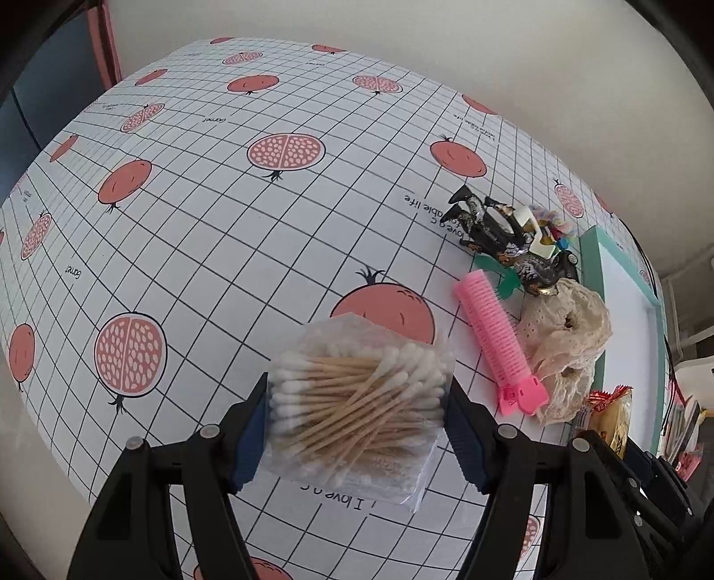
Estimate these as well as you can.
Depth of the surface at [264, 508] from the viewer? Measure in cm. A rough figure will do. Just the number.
14
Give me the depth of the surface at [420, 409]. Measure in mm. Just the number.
102
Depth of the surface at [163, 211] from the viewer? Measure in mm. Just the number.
199
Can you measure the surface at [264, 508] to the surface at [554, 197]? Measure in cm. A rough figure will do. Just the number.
49
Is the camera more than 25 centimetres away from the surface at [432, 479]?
nope
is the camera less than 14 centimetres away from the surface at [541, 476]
yep
